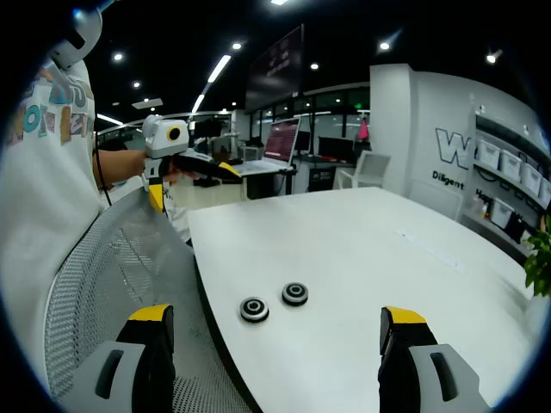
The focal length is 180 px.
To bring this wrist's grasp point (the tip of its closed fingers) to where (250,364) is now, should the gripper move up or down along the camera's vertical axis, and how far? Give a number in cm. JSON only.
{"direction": "down", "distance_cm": 11.3}

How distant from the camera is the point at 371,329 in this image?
19.8 centimetres

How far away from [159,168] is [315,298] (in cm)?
32.9

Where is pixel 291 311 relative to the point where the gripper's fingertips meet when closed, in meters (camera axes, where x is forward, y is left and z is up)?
(0.117, -0.016, -0.077)

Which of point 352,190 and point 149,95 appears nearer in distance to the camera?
point 352,190

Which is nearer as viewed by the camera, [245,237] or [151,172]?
[151,172]

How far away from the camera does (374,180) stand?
1.739 metres

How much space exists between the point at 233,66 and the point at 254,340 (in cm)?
389.1

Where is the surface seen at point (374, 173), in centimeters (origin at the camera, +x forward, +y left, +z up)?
(171.2, -102.8, 47.9)

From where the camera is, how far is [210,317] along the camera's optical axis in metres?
0.236

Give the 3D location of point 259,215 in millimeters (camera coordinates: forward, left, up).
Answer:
(554, 56, 8)

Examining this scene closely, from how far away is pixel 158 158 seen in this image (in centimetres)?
24.7

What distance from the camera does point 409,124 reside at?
1413 mm

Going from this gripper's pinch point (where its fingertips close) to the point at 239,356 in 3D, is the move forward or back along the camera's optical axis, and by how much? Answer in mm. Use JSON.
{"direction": "forward", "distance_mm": 48}

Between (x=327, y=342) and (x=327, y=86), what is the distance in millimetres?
3862

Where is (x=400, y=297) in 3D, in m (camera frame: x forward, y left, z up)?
(0.245, -0.217, -0.140)

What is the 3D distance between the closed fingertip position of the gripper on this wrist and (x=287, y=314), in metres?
0.137

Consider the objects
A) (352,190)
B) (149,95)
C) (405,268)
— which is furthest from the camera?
(149,95)

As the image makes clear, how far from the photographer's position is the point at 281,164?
2.598 feet

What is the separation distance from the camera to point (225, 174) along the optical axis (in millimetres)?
309

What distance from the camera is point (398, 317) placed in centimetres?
7.5

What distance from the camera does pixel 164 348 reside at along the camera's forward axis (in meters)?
0.056

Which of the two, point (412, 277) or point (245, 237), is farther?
point (245, 237)

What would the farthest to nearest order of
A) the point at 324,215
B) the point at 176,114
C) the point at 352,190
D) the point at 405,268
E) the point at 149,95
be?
the point at 176,114 → the point at 149,95 → the point at 352,190 → the point at 324,215 → the point at 405,268

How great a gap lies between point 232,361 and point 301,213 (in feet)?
1.514

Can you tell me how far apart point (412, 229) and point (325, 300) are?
430mm

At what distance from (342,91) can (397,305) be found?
376.6cm
